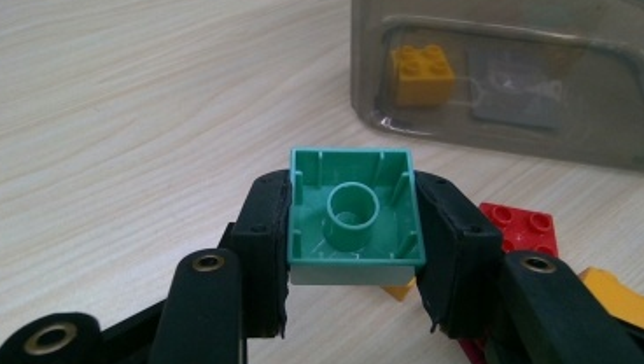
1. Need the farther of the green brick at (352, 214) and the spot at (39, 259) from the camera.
For the green brick at (352, 214) versus the spot at (39, 259), the deeper object is the spot at (39, 259).
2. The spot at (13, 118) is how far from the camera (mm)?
Measured from the camera, the spot at (13, 118) is 229 millimetres away.
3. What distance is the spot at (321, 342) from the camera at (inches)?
The spot at (321, 342) lies at roughly 6.2 inches from the camera.
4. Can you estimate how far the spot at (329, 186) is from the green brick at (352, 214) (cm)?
In the real scene, the green brick at (352, 214) and the spot at (329, 186) are separated by 1.2 centimetres, point to point.
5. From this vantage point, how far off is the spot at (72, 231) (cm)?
The camera sees the spot at (72, 231) at a depth of 18.5 centimetres.
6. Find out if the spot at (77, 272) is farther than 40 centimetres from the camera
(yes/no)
No.
